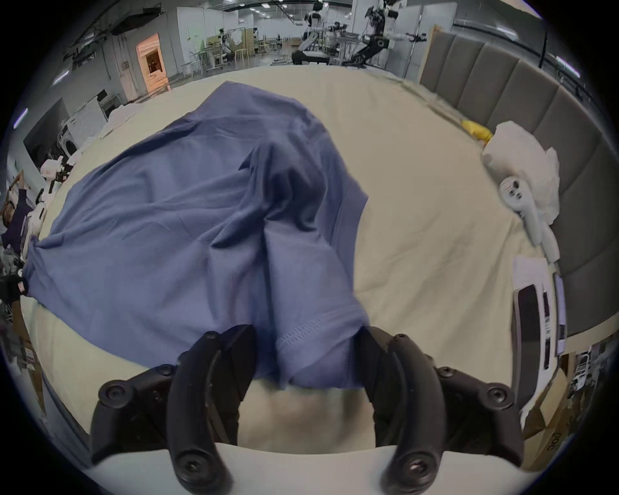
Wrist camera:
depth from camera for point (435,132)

About 24.7 centimetres.

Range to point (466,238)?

About 14.2 centimetres.

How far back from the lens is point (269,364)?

About 10.4 centimetres.

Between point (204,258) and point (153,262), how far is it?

About 5.3 centimetres.

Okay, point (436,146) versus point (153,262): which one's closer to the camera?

Point (153,262).

